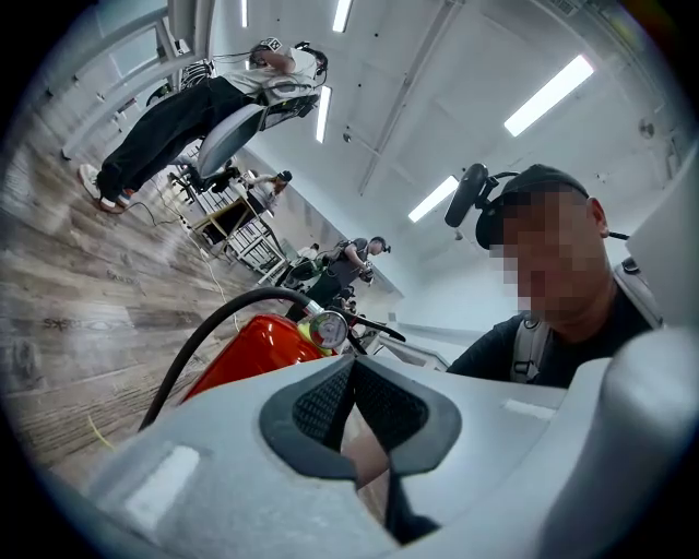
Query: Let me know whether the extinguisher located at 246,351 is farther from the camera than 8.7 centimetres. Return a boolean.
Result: True
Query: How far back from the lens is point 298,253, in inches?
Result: Estimated at 142.2 inches.
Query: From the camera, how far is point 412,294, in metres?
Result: About 3.867 metres from the camera.
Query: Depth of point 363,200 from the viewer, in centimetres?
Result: Roughly 411.7 centimetres.
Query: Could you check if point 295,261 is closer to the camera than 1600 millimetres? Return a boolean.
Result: False
